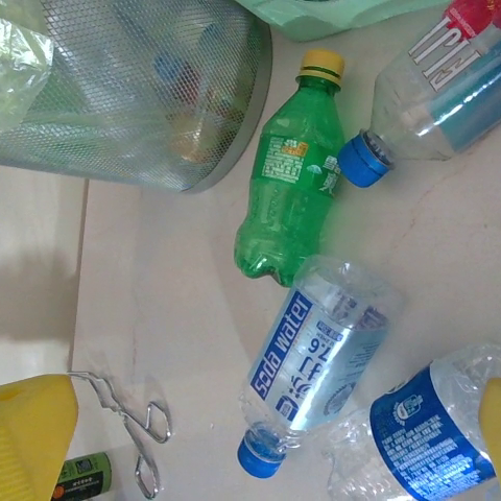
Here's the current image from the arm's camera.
Set down on a tray, which would leave less free space on it, the green bottle near column 296, row 171 or the yellow cap near column 321, row 63? Answer: the green bottle
Could the robot's hand less easily wrap fully around the green bottle near column 296, row 171 than around the yellow cap near column 321, row 63? Answer: yes
If your eyes travel up the frame, which of the yellow cap near column 321, row 63 or the green bottle near column 296, row 171 is the final one they meet? Answer: the yellow cap
